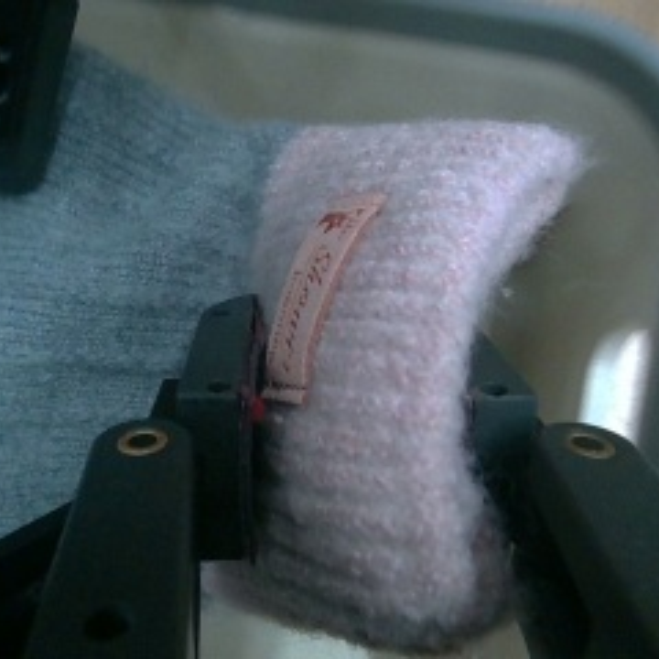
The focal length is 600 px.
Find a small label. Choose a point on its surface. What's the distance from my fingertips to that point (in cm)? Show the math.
Where the fingertips would meet: at (325, 369), depth ≈ 11.4 cm
Small label: at (333, 237), depth ≈ 9.3 cm
Forward = object depth − fingertip depth = 9.3 − 11.4 = -2.1 cm
Right of the fingertips ≈ 0.0 cm
Down from the fingertips ≈ -2.2 cm
Distance = √(forward² + right² + down²) = √((-2.1)² + 0.0² + (-2.2)²) = 3.0 cm
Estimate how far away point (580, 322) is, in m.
0.191
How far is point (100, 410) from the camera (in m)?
0.131
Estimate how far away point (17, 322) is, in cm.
13.1
